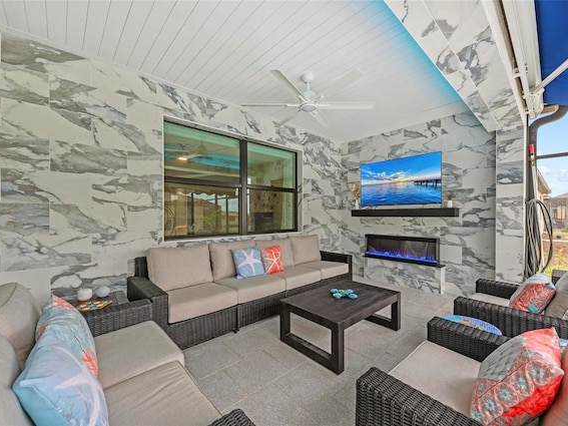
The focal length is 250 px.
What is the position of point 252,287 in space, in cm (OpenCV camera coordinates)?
(-35, 85, 295)

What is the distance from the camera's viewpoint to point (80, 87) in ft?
8.85

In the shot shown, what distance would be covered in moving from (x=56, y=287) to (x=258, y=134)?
10.2 feet

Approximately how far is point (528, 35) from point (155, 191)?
12.8 feet

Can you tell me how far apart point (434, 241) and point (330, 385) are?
10.6 feet

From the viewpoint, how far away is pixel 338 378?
1999mm

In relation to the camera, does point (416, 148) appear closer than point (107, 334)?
No

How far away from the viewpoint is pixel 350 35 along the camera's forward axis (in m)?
2.24

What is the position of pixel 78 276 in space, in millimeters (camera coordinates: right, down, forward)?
(-2093, 646, 2712)

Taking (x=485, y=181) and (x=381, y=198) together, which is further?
(x=381, y=198)

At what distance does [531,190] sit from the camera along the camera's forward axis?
334cm

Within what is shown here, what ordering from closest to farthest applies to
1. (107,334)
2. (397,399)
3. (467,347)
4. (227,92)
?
(397,399) → (467,347) → (107,334) → (227,92)

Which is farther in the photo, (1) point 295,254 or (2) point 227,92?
(1) point 295,254

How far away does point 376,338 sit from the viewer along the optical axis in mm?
2587

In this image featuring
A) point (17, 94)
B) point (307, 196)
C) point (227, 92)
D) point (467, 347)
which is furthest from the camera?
point (307, 196)

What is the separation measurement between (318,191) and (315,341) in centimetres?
309

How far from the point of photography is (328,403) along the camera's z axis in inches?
68.7

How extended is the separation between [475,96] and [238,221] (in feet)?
11.2

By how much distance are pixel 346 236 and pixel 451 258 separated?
6.63 feet

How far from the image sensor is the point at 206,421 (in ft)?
3.61

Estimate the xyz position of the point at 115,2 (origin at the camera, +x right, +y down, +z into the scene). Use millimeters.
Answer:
(-1288, -1622, 2023)

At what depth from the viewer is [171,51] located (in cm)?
260

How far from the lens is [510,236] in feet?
10.9
